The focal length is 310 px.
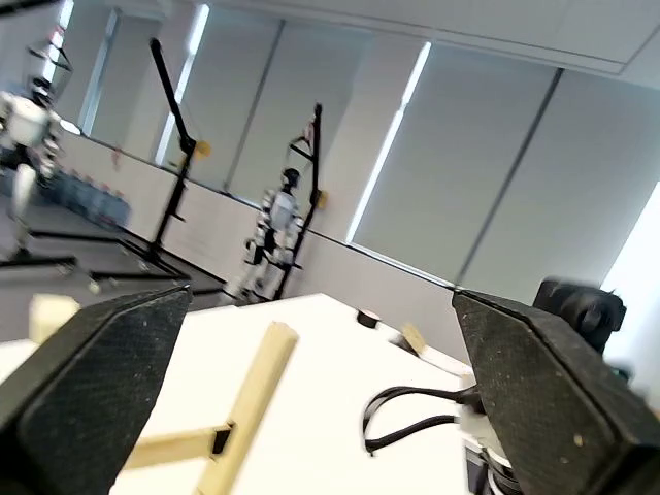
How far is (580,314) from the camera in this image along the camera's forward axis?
0.570ft

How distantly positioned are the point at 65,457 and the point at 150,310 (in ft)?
0.110

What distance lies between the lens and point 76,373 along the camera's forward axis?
54 millimetres

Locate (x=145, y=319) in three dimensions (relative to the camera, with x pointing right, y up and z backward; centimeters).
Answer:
(-4.4, -1.2, -7.5)

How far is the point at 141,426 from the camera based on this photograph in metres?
0.073

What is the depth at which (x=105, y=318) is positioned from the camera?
64mm

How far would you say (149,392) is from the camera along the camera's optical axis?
0.250 ft

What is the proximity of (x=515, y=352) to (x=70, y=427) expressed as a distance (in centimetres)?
8.6

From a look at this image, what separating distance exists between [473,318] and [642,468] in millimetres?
49

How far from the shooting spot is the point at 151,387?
0.077 metres

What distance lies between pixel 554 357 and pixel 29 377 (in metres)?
0.090

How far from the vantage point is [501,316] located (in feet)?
0.244

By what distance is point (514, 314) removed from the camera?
71 mm

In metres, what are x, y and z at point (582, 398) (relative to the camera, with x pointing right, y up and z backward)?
(0.041, -0.021, -0.051)

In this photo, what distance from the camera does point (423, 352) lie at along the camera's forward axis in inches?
44.89

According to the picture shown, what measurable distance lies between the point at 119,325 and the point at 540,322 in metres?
0.089

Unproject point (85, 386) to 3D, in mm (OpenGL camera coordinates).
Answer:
(-43, -21, -55)
